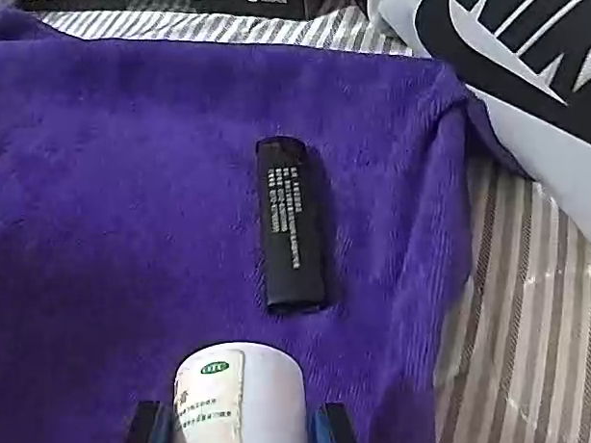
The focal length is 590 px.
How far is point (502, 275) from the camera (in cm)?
21.1
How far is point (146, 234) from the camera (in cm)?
24.0
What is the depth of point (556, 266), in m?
0.208
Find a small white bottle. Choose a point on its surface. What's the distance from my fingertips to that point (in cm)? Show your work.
Where the fingertips would meet: at (247, 432), depth ≈ 12.9 cm
Small white bottle: at (242, 432), depth ≈ 10.3 cm
Ahead = object depth - fingertip depth = 10.3 - 12.9 = -2.6 cm
Right of the fingertips ≈ -0.1 cm
Down from the fingertips ≈ -0.7 cm
Distance = sqrt(ahead^2 + right^2 + down^2) = sqrt((-2.6)^2 + (-0.1)^2 + (-0.7)^2) = 2.7 cm
